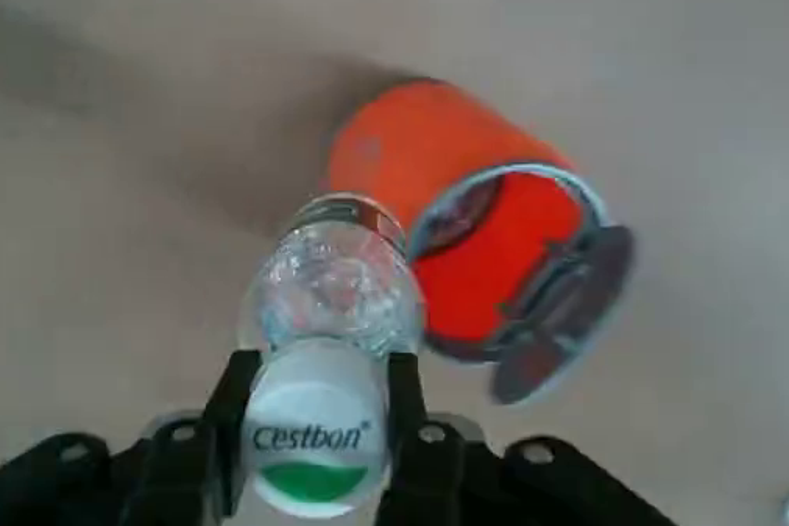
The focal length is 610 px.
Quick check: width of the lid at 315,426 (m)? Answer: 0.03 m
